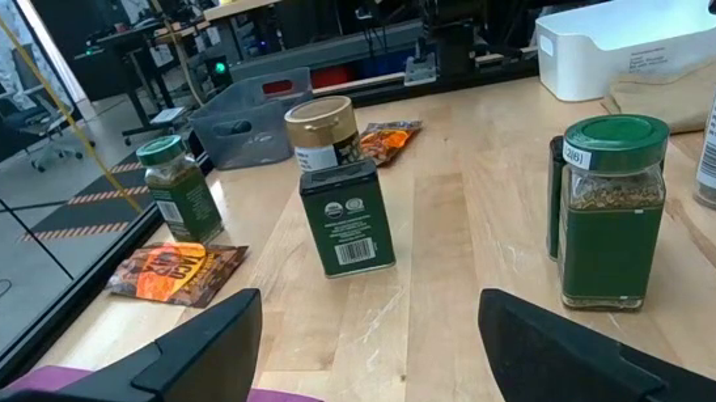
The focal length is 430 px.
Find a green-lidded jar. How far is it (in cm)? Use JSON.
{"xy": [176, 182], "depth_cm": 40.6}
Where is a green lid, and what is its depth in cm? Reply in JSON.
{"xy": [615, 144], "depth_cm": 20.2}
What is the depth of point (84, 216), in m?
3.073
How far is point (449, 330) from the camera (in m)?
0.272
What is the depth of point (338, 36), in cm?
251.5
